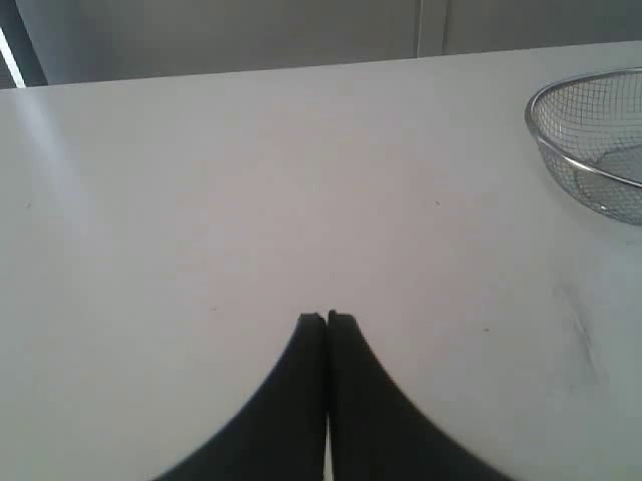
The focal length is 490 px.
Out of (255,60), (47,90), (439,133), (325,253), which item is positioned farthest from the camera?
(255,60)

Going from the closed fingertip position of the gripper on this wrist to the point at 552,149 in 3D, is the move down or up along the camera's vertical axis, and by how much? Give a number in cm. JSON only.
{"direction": "up", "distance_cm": 8.2}

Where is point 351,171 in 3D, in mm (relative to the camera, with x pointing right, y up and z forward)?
(30, 44, 467)

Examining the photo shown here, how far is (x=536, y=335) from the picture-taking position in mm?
302

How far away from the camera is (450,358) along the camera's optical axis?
29.1cm

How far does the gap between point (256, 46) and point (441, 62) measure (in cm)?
41.5

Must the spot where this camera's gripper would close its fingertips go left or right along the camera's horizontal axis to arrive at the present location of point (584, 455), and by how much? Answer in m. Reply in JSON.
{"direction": "right", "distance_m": 0.127}

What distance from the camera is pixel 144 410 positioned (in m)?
0.271

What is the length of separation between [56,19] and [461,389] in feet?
3.139

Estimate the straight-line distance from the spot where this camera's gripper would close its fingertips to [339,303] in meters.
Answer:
0.212

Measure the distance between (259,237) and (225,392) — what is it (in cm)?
14.0

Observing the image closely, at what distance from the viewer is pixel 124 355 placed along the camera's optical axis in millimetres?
302

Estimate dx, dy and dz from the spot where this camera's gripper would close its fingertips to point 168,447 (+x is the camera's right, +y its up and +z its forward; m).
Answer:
(-0.079, -0.085, 0.133)

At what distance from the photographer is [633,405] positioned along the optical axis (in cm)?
26.2

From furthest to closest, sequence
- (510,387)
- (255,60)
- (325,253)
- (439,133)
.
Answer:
(255,60) > (439,133) > (325,253) > (510,387)

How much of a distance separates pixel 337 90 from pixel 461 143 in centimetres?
19.4

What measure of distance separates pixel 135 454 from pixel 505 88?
1.818ft

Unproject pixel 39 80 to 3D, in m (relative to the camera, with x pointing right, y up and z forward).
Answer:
(-0.532, 0.261, 0.948)

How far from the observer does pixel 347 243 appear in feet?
1.252

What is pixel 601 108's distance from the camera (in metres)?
0.470

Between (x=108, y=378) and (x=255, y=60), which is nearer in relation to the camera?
(x=108, y=378)

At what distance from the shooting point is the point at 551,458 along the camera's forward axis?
241mm

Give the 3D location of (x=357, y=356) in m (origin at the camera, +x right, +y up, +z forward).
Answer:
(0.007, -0.026, 0.094)

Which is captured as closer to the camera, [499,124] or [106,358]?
[106,358]

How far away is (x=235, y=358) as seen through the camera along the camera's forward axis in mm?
297

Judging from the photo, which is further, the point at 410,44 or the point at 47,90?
the point at 410,44

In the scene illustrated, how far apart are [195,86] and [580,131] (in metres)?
0.461
